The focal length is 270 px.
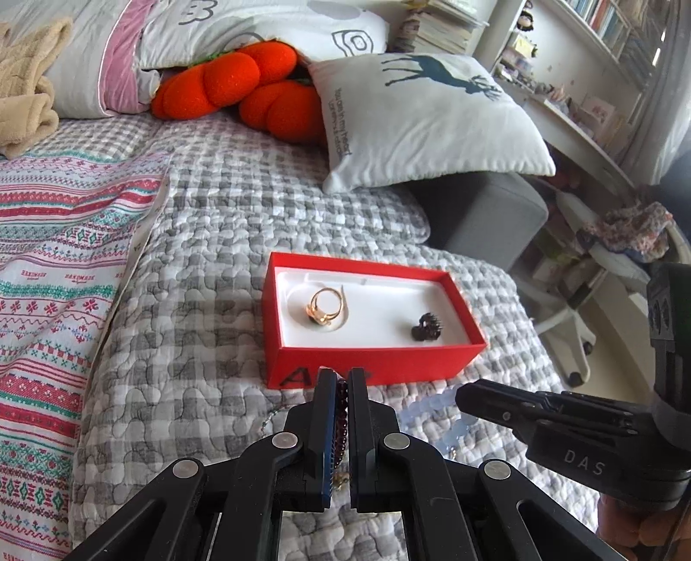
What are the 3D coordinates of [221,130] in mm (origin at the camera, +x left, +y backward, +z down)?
(267, -581, -341)

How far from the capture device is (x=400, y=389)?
0.883ft

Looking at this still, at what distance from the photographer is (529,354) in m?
0.36

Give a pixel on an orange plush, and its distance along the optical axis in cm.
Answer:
(242,91), 55.7 cm

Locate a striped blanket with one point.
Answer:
(52, 268)

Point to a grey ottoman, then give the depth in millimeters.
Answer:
[484, 212], 473 millimeters

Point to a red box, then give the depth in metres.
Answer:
(380, 367), 0.239 metres

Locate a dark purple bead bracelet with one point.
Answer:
(342, 414)

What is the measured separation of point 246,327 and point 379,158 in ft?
1.10

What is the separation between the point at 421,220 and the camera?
1.788 feet

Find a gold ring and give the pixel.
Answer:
(325, 307)

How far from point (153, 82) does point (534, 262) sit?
1649 mm

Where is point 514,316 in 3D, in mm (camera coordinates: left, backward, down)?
(-241, -411, 38)

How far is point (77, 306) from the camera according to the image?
23.2 cm

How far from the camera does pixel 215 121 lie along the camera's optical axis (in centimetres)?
61.5

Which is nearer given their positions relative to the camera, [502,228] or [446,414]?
[446,414]

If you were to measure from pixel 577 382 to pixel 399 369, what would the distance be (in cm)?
101.6

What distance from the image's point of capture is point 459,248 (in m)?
0.52

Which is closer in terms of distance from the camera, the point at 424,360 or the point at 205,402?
the point at 205,402

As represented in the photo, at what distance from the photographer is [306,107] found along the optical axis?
1.807 ft

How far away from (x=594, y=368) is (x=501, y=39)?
1342 millimetres

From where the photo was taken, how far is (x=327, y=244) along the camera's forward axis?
384mm

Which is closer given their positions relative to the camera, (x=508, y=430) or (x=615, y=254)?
(x=508, y=430)
